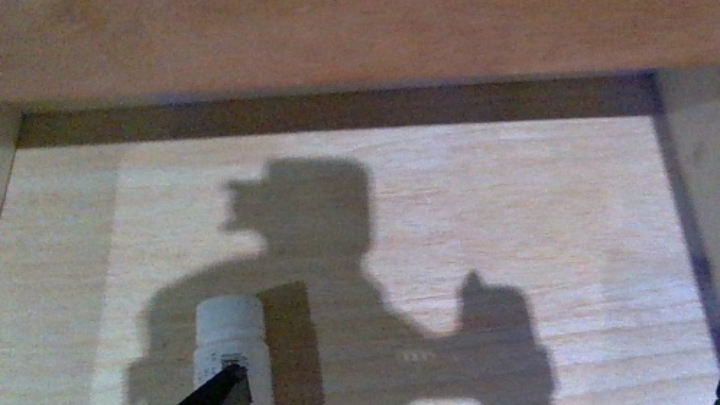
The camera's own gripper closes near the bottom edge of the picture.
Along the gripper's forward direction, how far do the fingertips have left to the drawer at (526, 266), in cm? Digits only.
15.4
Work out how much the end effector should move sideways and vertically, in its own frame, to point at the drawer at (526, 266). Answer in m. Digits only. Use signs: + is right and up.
0.035, -0.068
